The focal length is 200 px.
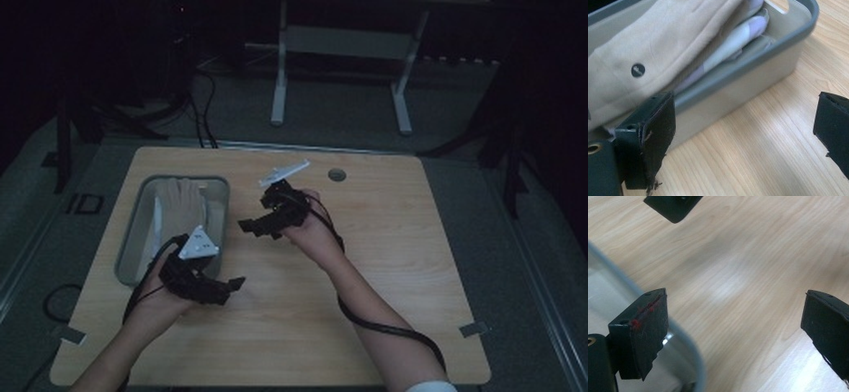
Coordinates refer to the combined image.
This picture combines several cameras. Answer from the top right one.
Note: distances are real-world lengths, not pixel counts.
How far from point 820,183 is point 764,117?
90mm

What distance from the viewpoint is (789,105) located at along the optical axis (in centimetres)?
24.1

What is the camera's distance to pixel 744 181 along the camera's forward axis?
209 mm

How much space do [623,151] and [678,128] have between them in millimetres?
134

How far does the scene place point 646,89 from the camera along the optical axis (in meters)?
0.194

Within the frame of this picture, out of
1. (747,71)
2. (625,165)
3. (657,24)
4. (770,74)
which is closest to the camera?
(625,165)

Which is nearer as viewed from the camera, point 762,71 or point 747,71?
point 747,71

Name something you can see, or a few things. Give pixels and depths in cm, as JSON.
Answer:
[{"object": "grey bin", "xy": [800, 27], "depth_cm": 18.5}]

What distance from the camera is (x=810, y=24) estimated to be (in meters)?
0.184

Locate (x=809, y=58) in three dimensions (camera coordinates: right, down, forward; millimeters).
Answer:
(128, -55, 270)

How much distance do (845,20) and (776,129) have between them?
211 millimetres

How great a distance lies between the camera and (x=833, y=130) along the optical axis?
0.272 ft

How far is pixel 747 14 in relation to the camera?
0.232 meters

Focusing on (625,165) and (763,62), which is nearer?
(625,165)

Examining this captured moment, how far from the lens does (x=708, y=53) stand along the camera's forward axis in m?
0.212

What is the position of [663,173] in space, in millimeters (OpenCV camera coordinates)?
(-62, 86, 227)

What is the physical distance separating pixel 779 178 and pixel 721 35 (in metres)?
0.163

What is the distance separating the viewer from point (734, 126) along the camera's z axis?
0.240 meters
